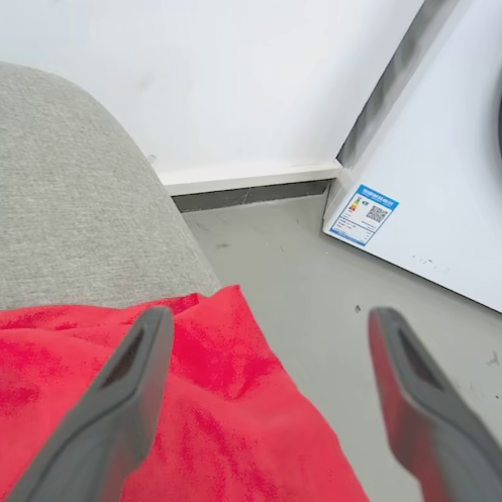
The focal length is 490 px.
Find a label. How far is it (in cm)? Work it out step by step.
Position in the image: (369, 209)
Edges: (347, 239), (379, 194)
Span in the image = sqrt((379 - 347)**2 + (239 - 194)**2) = 55 px
Physical span ~ 8.5 cm
Distance = focal length * physical span / span in the image = 490 * 8.5 / 55 = 75.7 cm
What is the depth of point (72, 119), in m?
0.326
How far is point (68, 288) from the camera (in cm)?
22.5
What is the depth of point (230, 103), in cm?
65.4
